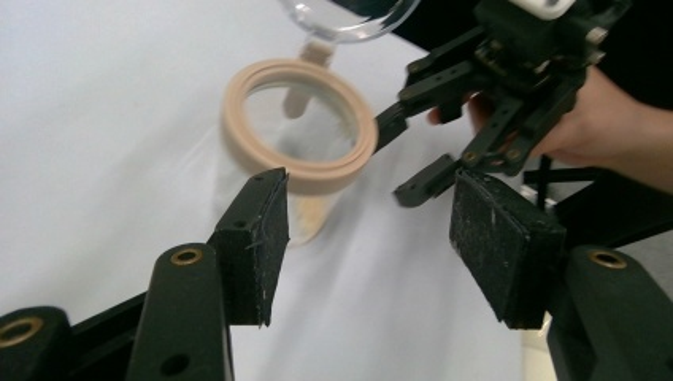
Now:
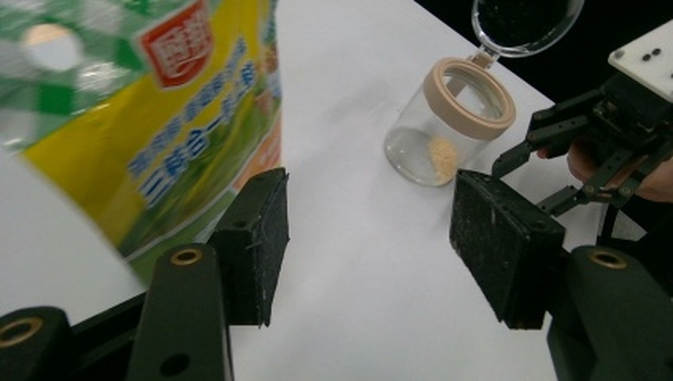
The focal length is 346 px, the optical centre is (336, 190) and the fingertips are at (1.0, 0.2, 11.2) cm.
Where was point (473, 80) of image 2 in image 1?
[315, 87]
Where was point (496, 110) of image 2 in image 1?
[351, 128]
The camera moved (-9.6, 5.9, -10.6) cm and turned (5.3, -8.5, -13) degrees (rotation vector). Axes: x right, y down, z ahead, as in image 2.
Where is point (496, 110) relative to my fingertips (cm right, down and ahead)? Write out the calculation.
Match in image 1: (351, 128)
Lens distortion: small
Without the rotation = (351, 128) rotated by (-5.3, 8.5, 13) degrees = (412, 170)
Shift in x = 412 - 496 = -84 px
Pixels from centre = 412 - 336 = 76 px
Depth = (focal length * move right - pixels from centre * move ahead) / shift = (346 * (-9.6) - 76 * (-10.6)) / (-84) = (-3321.6 - (-805.6)) / (-84) = -2516 / (-84) = 30.0 cm
Right of the camera = (x - centre x) * depth / focal length = (496 - 336) * 30.0 / 346 = 13.9 cm
Down from the camera = (y - centre y) * depth / focal length = (110 - 190) * 30.0 / 346 = -6.9 cm
Offset = (right, down, depth) - fingertips = (13.9, -6.9, 30.0) - (1.0, 0.2, 11.2) = (12.9, -7.1, 18.8) cm
Between the fingers? no
